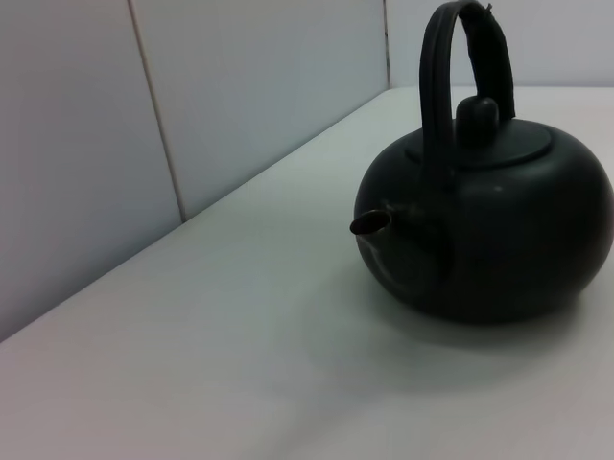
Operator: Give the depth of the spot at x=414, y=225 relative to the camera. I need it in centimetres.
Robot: 27.5 cm
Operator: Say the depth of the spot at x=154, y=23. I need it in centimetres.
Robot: 42.3 cm
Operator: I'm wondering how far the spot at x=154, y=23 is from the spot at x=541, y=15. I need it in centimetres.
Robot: 43.4 cm
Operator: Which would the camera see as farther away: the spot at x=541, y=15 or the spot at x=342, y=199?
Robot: The spot at x=541, y=15
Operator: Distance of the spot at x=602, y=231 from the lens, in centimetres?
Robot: 27.9 cm
